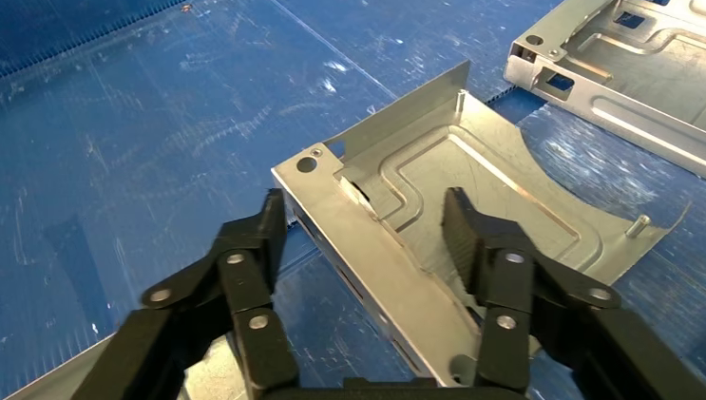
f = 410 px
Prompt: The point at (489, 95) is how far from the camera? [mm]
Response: 216 mm

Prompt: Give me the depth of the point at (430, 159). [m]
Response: 0.191 m

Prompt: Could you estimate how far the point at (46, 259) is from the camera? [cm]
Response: 17.7 cm

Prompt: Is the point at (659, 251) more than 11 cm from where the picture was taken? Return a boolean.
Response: True

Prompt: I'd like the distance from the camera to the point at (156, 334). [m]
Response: 0.090 m

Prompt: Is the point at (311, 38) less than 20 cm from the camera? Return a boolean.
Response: False

